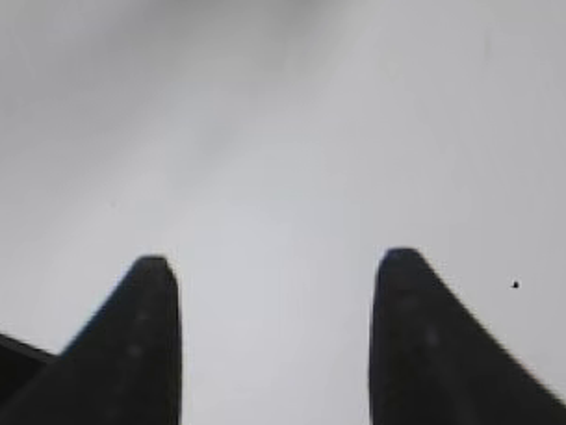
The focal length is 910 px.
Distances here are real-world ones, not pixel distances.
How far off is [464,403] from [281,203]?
290 mm

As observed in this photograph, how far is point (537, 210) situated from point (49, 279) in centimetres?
19.5

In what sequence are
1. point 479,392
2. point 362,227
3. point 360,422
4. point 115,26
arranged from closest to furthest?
point 479,392 < point 360,422 < point 362,227 < point 115,26

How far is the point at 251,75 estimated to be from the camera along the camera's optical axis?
1.339 feet

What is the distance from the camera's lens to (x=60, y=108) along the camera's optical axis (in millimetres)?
404

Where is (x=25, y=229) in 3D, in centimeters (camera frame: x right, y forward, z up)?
(-10.5, 37.4, -0.7)

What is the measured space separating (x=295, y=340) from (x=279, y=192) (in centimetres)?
6.5

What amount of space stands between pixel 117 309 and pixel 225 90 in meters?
0.31

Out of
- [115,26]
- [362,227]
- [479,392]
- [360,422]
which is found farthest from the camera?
[115,26]

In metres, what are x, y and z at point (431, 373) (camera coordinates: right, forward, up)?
(0.014, 0.090, -0.016)

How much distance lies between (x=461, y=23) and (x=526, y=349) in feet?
0.52

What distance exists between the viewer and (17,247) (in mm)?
370

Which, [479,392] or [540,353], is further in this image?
[540,353]

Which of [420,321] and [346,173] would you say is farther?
[346,173]

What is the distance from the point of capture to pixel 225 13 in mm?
428

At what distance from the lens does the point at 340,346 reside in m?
0.34

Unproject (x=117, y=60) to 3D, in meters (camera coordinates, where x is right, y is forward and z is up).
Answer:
(-0.076, 0.417, 0.070)

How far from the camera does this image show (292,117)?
394mm

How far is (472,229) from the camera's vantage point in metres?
0.36

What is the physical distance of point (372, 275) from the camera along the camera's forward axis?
354 millimetres

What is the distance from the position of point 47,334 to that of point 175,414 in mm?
247

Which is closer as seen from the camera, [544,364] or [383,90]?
[544,364]

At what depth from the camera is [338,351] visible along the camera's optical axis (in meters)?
0.34
